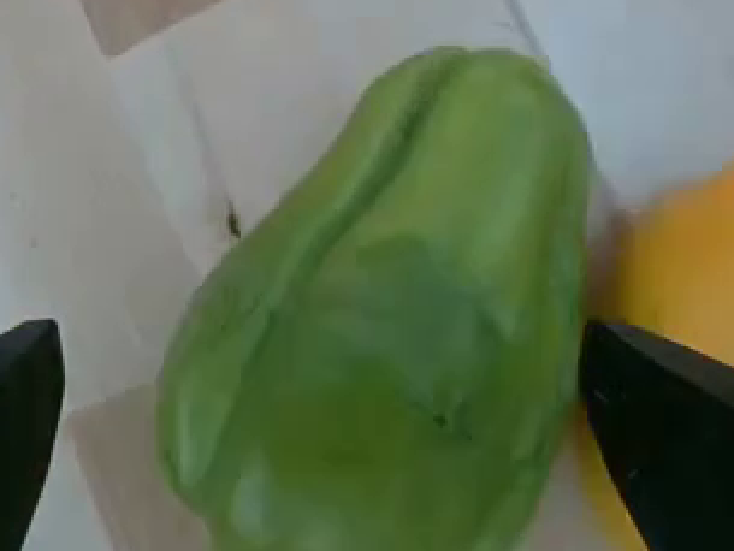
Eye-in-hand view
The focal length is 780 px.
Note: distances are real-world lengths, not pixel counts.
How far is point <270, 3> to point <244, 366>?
9.2cm.
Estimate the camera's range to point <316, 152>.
17.5cm.
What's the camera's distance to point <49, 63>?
17.7cm.
